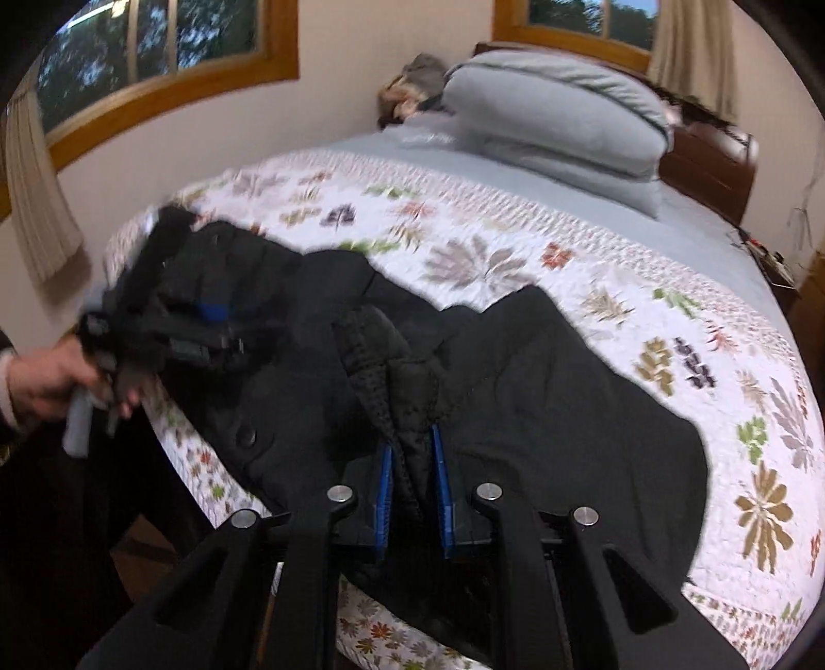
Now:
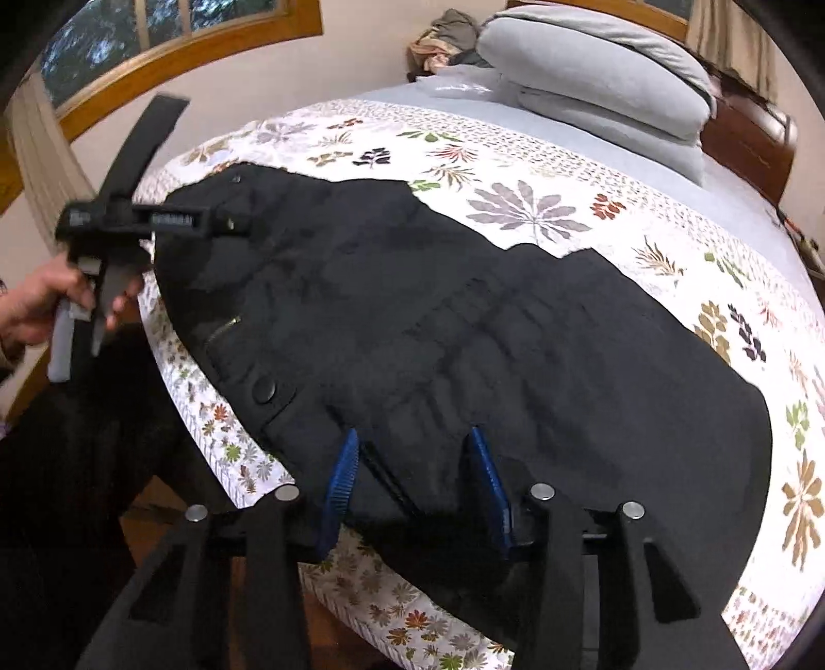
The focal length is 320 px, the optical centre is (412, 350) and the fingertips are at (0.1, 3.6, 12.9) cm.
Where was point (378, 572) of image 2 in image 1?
[345, 590]
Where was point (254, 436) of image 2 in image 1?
[237, 477]
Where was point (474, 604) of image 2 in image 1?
[431, 612]
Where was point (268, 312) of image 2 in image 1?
[248, 372]
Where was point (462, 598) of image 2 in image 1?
[420, 607]
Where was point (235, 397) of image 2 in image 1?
[220, 442]
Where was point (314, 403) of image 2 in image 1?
[289, 447]
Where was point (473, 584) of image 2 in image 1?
[429, 593]
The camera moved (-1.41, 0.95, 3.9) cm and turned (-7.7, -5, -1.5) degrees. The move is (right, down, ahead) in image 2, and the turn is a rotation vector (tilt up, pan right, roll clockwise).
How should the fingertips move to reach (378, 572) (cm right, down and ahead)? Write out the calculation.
Same point in image 1: (345, 590)
Lens distortion: too large to triangulate
Estimated depth: about 14.2 cm
Right of the camera: about -1.8 cm
Down from the camera: about 12.1 cm
Offset = (right, down, depth) - fingertips = (-1.8, 12.1, 14.2) - (0.1, 3.6, 12.9) = (-1.9, 8.5, 1.3) cm
Between the fingers? no
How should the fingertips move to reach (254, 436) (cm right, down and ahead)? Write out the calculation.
Same point in image 1: (237, 477)
Lens distortion: too large to triangulate
Estimated depth: about 17.7 cm
Right of the camera: about -9.8 cm
Down from the camera: about 5.3 cm
Offset = (right, down, depth) - fingertips = (-9.8, 5.3, 17.7) - (0.1, 3.6, 12.9) = (-9.9, 1.7, 4.8) cm
Between the fingers? no
